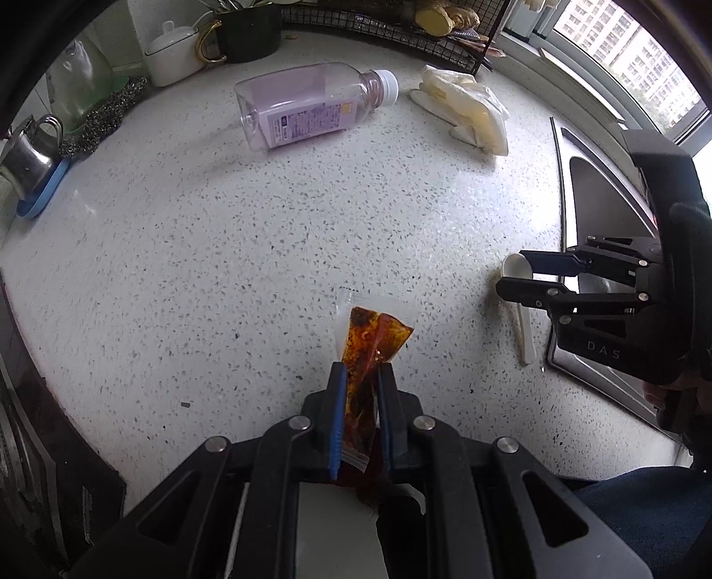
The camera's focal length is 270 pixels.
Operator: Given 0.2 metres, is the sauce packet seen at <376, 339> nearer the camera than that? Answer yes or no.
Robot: Yes.
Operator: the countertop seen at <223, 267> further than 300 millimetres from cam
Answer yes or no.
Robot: No.
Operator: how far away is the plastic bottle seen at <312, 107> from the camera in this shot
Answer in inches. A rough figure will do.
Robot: About 6 inches.
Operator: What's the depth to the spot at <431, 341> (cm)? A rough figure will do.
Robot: About 17 centimetres.
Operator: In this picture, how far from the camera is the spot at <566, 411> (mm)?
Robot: About 168 millimetres.
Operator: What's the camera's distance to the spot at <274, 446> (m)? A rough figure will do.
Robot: About 0.06 metres.
